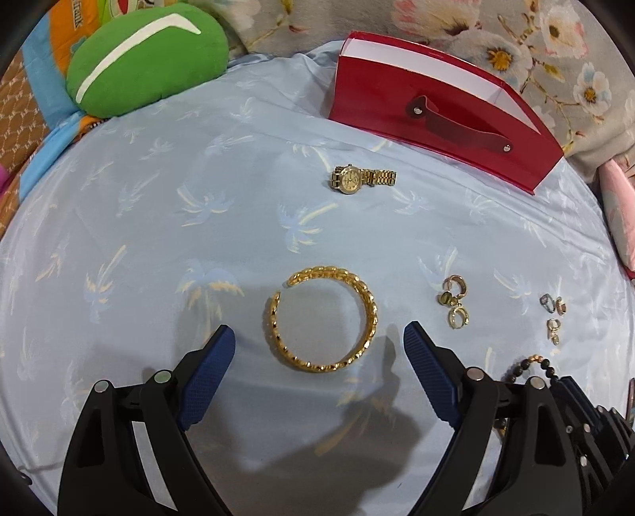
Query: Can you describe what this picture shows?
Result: A black gripper with blue pads reaches over a pale blue sheet where gold jewelry, a small watch, a red box and a green cushion are laid out.
Query: The point at (x=456, y=176) — depth, in centimeters? Just the number.
Result: 22.4
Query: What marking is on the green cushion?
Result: a white curved stripe
Query: Find the depth of the open red box at (x=436, y=120). [centimeters] Just the number.
Result: 19.9
Query: Need to know if the gold watch at (x=358, y=179) is further from the camera than the point at (x=337, y=449).
Result: Yes
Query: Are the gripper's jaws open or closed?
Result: open
